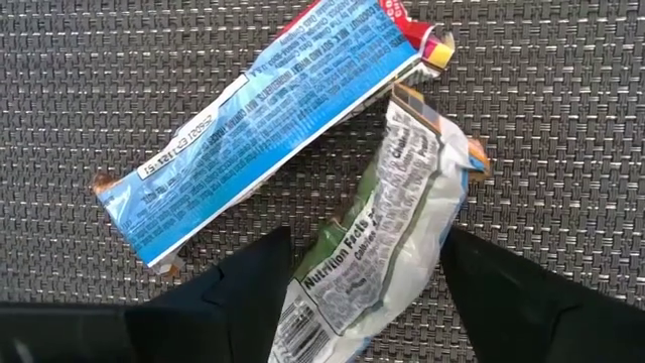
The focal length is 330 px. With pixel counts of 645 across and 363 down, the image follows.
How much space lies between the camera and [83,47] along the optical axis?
0.12m

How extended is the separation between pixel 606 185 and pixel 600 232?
0.58 inches

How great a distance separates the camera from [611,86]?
0.10 metres

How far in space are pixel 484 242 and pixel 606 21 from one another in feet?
0.25

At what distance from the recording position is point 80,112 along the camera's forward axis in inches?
4.70

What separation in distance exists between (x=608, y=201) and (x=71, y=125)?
185 millimetres

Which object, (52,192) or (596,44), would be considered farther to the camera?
(52,192)

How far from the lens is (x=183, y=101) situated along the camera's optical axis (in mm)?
114

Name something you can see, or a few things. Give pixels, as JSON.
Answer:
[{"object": "white-and-green bar", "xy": [378, 242]}]

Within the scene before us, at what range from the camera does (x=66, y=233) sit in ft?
0.40

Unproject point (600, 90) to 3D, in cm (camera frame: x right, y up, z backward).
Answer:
(8.3, 2.9, -9.8)

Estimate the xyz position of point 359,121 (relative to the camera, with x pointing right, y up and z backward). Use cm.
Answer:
(1.1, 2.1, -10.9)

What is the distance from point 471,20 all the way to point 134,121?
0.12 m

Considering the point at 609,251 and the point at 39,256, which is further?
the point at 39,256

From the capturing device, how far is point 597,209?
0.10 m

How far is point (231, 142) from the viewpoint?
0.10m

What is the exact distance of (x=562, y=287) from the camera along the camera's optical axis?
0.210 ft

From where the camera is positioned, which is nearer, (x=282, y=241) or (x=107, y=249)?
(x=282, y=241)
